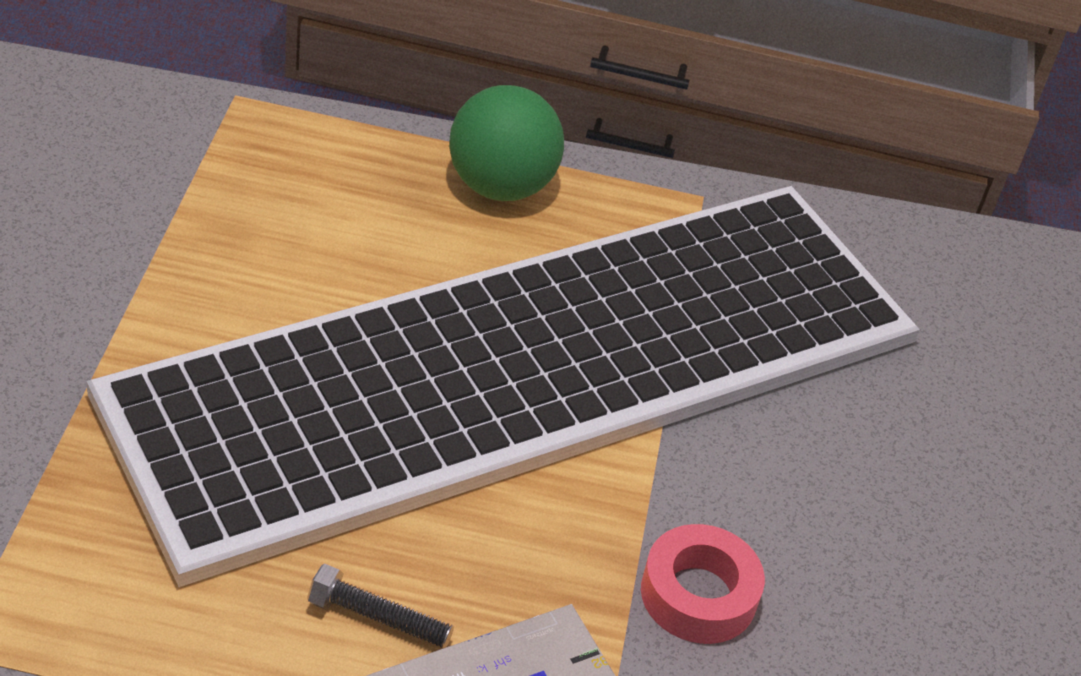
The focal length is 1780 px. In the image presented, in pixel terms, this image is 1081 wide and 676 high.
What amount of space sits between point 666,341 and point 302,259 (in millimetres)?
208

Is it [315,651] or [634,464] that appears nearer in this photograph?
[315,651]

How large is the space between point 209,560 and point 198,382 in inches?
4.29

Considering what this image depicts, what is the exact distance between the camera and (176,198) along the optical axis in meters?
1.015

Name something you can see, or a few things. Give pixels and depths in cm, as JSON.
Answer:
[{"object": "bolt", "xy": [375, 607], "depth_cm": 81.9}, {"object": "keyboard", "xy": [483, 378], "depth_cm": 92.3}]

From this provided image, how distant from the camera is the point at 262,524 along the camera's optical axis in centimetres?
84.3

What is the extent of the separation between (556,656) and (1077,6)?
1.211 meters

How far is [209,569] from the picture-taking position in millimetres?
828

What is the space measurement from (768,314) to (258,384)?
284 millimetres

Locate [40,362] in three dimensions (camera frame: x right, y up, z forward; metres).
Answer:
(-0.256, -0.013, 0.915)

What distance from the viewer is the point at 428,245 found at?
1013mm

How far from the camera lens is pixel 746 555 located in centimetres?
86.1

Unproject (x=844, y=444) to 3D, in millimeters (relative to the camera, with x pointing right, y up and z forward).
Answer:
(161, -57, 947)

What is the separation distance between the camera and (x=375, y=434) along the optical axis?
88.7 cm

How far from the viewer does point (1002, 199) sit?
2236 mm

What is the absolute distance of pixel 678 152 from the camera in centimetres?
216.3

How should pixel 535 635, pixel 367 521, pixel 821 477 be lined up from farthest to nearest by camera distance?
pixel 821 477, pixel 367 521, pixel 535 635

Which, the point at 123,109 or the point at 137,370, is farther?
the point at 123,109
